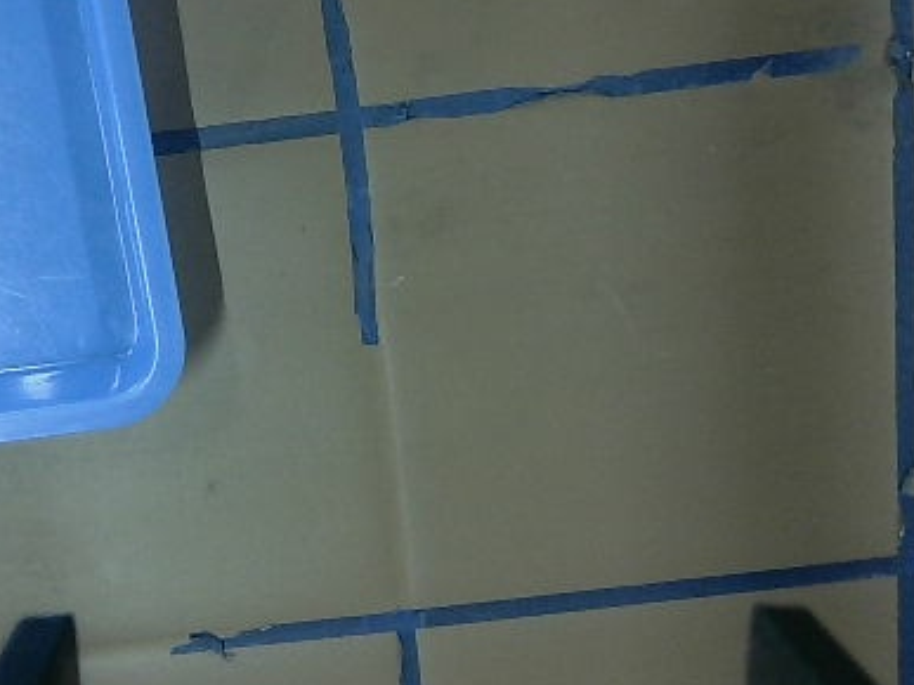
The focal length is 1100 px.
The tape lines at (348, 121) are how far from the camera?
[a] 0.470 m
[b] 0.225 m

a

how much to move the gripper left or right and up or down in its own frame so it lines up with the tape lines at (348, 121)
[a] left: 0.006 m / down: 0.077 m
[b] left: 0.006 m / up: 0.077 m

b

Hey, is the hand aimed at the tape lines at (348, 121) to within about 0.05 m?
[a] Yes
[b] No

b

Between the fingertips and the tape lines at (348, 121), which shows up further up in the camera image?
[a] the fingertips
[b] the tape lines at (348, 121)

b

